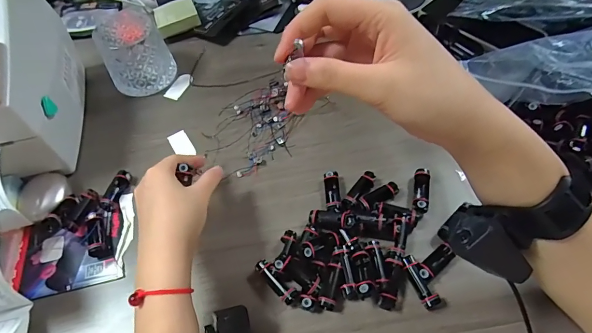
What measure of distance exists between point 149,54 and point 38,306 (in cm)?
31.4

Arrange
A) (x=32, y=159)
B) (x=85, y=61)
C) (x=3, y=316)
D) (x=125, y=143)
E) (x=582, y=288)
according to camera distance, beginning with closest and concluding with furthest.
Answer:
1. (x=582, y=288)
2. (x=3, y=316)
3. (x=32, y=159)
4. (x=125, y=143)
5. (x=85, y=61)

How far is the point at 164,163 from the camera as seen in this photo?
34.6 centimetres

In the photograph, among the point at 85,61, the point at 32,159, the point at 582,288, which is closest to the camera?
the point at 582,288

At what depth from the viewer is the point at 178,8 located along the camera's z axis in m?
0.581

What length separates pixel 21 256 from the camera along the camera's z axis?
39.6 centimetres

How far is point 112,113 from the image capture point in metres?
0.511

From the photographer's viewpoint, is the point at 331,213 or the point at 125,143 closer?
the point at 331,213

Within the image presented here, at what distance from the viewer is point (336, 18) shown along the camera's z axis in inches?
8.28

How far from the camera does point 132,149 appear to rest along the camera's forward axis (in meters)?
0.480

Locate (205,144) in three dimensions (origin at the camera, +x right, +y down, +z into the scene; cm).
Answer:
(-11.4, -2.8, 46.6)

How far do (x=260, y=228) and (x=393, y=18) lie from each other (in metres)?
0.261

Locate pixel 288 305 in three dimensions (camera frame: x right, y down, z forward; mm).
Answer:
(-8, 133, 352)

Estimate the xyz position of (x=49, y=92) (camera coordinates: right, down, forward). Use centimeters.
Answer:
(-27.5, -8.2, 41.2)

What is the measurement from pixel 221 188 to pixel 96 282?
0.159 meters

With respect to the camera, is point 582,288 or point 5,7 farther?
point 5,7

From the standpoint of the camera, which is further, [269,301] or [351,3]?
[269,301]

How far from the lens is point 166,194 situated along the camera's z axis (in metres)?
0.318

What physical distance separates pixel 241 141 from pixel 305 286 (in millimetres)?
198

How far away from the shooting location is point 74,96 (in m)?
0.477

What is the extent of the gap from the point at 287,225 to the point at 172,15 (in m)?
0.387

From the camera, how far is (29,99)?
375 mm

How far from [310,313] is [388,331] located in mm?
74
